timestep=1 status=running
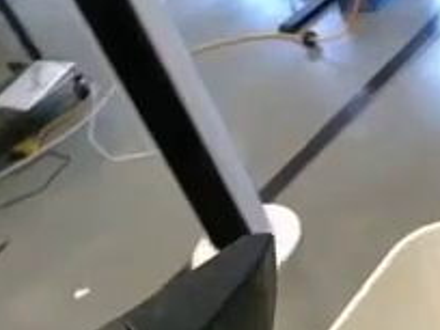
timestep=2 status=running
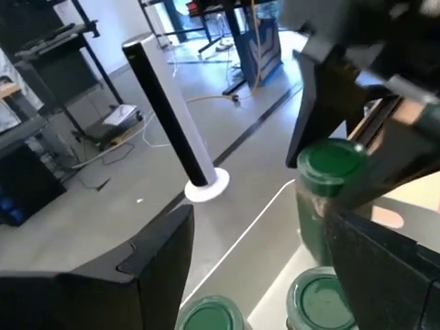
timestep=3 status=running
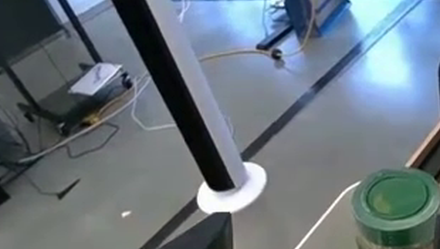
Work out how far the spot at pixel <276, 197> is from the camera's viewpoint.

about 1.74 metres

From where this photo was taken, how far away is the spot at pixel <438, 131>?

about 0.38 metres

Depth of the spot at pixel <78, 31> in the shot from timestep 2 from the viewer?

about 2.51 metres

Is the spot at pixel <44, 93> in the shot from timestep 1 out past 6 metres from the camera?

no

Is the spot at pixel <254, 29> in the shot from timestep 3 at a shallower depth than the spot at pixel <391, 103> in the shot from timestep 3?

no

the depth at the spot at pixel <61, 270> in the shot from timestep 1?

about 2.14 metres

